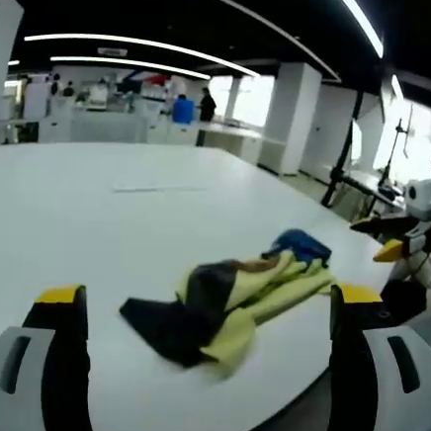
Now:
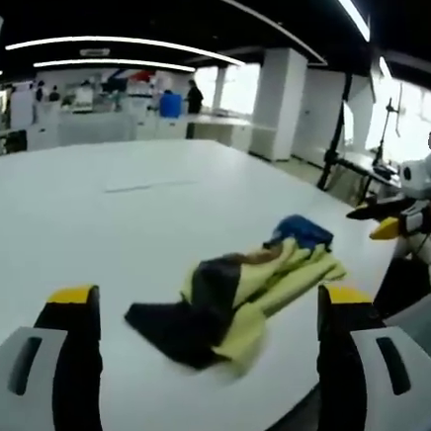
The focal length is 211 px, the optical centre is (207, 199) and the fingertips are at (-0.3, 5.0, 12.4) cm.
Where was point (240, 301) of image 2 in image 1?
[232, 306]
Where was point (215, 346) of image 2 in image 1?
[203, 347]
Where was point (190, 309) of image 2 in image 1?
[184, 309]
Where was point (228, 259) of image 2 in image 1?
[226, 265]
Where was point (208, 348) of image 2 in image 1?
[197, 348]
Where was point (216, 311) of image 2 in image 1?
[209, 314]
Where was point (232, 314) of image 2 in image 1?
[224, 318]
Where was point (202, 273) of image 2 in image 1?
[198, 276]
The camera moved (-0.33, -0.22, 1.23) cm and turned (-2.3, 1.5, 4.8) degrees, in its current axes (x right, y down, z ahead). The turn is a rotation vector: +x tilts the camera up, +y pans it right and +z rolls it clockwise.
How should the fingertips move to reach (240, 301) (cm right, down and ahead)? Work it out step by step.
Match in image 1: (232, 306)
Lens distortion: too large to triangulate
Depth ≈ 23.5 cm
Right of the camera ≈ 4.1 cm
Down from the camera ≈ 12.7 cm
Offset = (right, down, depth) − fingertips = (4.1, 12.7, 23.5) − (-0.3, 5.0, 12.4) = (4.4, 7.7, 11.1) cm
Between the fingers? no
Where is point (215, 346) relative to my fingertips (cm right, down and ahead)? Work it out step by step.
Match in image 1: (203, 347)
Lens distortion: noticeable, but triangulation still works here
Without the rotation = (203, 347) rotated by (2.3, -1.5, -4.8) degrees = (209, 335)
Parallax in y = 335 − 346 = -11 px
Pixels from centre = 335 − 199 = 136 px
Depth = (focal length × move down − pixels from centre × move ahead) ÷ parallax = (211 × (-0.22) − 136 × 1.23) ÷ (-11) = (-46.42 − 167.28) ÷ (-11) = -213.7 ÷ (-11) = 19.4 cm
Right of the camera ≈ 0.9 cm
Down from the camera ≈ 16.5 cm
Offset = (right, down, depth) − fingertips = (0.9, 16.5, 19.4) − (-0.3, 5.0, 12.4) = (1.2, 11.5, 7.0) cm
Between the fingers? no
